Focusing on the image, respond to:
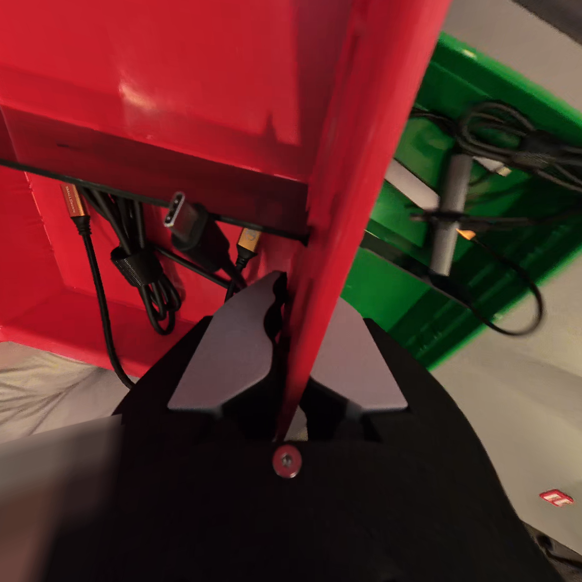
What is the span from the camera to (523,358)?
0.347 metres

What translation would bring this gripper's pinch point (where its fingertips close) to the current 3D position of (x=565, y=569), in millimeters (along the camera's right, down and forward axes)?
(1866, 1894, 1512)

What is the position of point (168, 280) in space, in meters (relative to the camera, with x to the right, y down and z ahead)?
(-0.091, -0.008, 0.183)

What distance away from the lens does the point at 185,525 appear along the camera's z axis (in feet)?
0.137

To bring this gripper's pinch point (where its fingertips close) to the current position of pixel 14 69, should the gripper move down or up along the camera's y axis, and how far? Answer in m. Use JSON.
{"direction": "up", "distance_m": 0.109}

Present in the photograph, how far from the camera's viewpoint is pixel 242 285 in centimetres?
12.5

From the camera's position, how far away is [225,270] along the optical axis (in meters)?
0.109

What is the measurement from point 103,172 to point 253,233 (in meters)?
0.072

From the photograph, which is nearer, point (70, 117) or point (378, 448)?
point (378, 448)

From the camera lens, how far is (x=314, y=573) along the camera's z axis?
0.037 metres

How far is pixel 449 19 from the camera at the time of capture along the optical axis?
216mm

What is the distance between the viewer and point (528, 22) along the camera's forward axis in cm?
20.7

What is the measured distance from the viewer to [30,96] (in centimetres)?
13.3

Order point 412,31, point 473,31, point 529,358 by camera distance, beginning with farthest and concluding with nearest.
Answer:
point 529,358, point 473,31, point 412,31

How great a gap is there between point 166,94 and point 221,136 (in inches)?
1.22

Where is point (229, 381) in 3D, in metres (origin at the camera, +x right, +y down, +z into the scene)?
(-0.018, 0.026, 0.071)

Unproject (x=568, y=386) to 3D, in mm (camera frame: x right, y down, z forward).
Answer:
(398, 137, 350)

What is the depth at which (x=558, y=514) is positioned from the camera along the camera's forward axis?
51.8 centimetres

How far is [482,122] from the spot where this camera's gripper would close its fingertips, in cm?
20.0

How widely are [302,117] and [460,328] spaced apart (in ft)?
0.832

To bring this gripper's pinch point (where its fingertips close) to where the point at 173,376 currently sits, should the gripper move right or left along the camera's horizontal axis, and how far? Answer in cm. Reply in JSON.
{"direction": "left", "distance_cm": 3.4}

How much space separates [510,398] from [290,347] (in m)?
0.477

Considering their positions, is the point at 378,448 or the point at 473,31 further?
the point at 473,31

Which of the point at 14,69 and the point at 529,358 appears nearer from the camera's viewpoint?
the point at 14,69

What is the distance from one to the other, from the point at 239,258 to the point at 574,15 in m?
0.338

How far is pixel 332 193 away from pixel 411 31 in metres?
0.031

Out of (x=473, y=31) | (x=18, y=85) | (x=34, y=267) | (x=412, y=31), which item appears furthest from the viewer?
(x=473, y=31)
